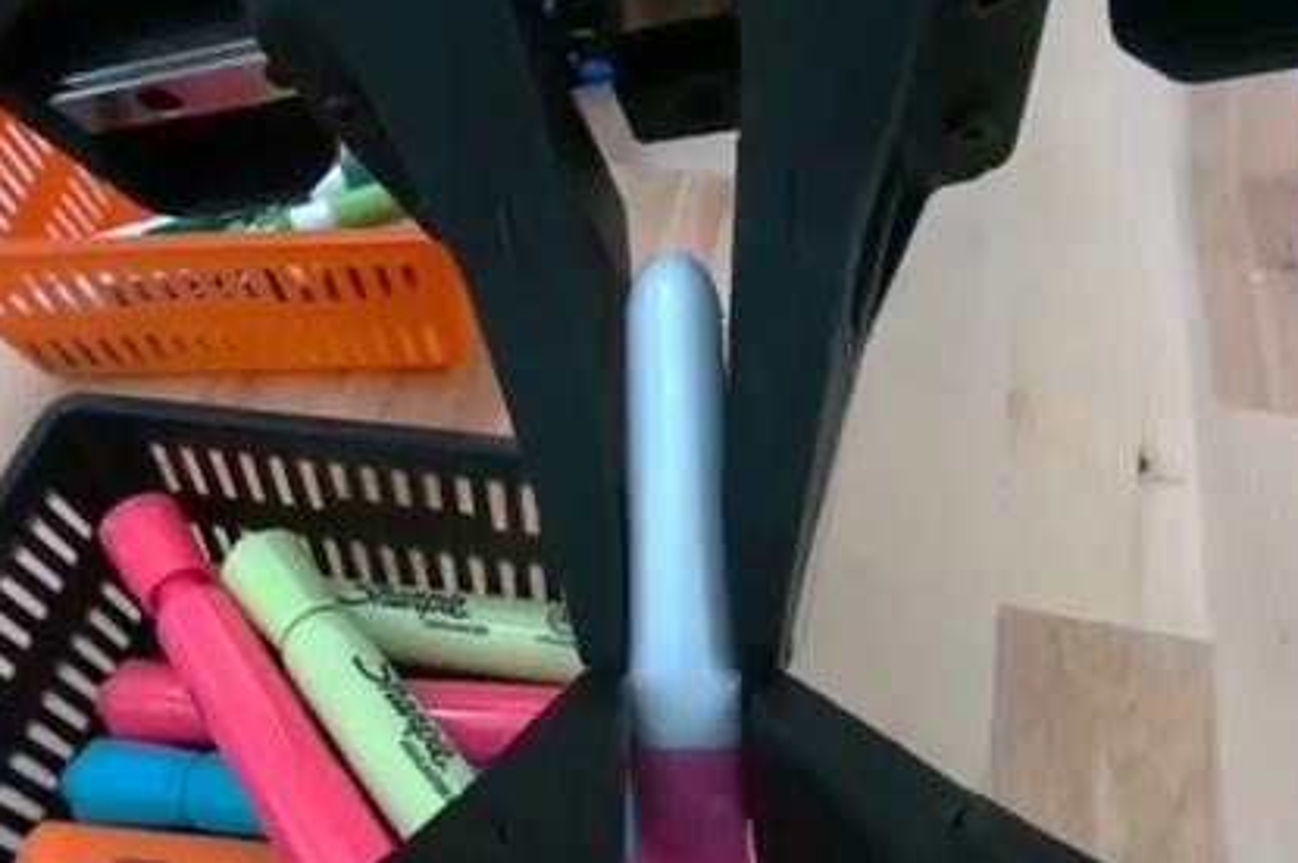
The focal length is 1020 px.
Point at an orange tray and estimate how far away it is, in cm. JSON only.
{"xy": [336, 298], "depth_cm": 25.7}
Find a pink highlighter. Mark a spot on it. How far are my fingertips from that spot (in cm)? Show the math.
Where the fingertips would meet: pixel (691, 719), depth: about 11.0 cm
Pink highlighter: pixel (329, 839), depth: about 17.4 cm
Forward = object depth - fingertip depth = 17.4 - 11.0 = 6.4 cm
Right of the fingertips: about -5.6 cm
Down from the fingertips: about 3.2 cm
Straight-line distance = sqrt(forward^2 + right^2 + down^2) = sqrt(6.4^2 + (-5.6)^2 + 3.2^2) = 9.1 cm
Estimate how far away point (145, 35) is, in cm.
13.2
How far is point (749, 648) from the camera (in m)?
0.10
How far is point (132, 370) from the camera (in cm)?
28.6
